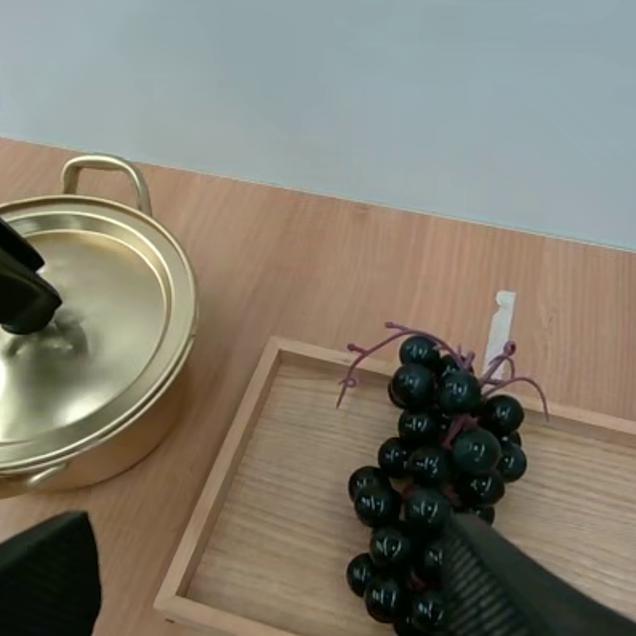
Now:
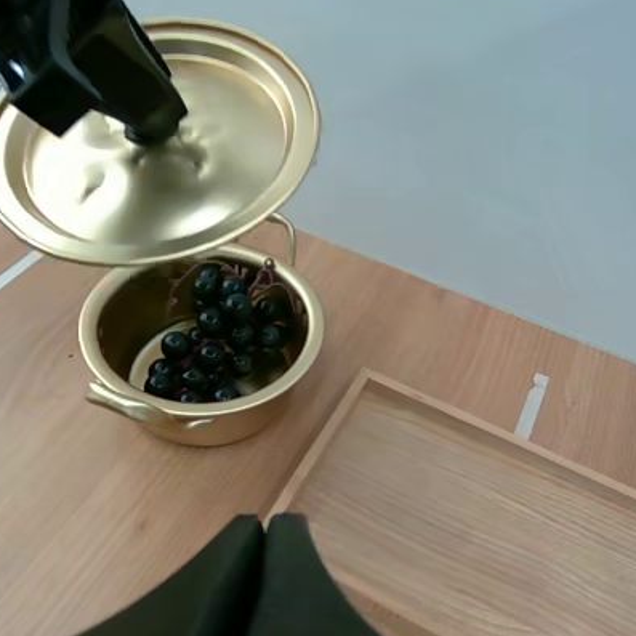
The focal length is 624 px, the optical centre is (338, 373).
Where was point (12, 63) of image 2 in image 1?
moved
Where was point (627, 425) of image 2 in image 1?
[622, 334]
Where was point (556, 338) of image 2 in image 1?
[516, 239]
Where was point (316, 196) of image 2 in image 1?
[179, 120]
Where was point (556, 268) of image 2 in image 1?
[498, 149]
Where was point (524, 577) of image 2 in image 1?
hidden
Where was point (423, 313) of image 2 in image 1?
[344, 242]
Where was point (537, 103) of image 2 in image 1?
out of view
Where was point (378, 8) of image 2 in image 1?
out of view
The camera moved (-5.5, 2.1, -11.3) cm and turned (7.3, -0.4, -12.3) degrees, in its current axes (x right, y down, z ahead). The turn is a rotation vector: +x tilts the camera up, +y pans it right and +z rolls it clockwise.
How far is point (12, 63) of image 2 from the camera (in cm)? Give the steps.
Same point in image 1: it moved, so can't triangulate
Depth by eye: about 20.5 cm
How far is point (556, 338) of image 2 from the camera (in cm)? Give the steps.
Same point in image 1: (516, 239)
Lens distortion: small
With the camera's turn undone = (516, 239) rotated by (-7.3, 0.4, 12.3) degrees = (534, 360)
Parallax in x = 534 - 556 = -22 px
Pixels from centre = 534 - 338 = 196 px
Depth = (focal length * move right - pixels from centre * move ahead) / parallax = (624 * (-5.5) - 196 * (-11.3)) / (-22) = (-3432 - (-2214.8)) / (-22) = -1217.2 / (-22) = 55.3 cm
